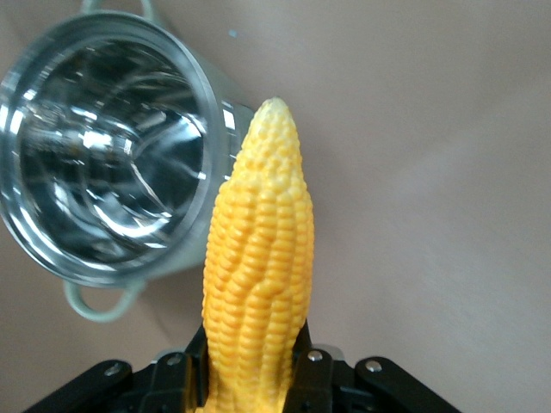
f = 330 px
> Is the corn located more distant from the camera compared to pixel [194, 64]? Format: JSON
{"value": false}
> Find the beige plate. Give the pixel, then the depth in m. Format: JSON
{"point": null, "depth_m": null}
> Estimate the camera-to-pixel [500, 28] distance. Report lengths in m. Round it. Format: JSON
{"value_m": 0.32}
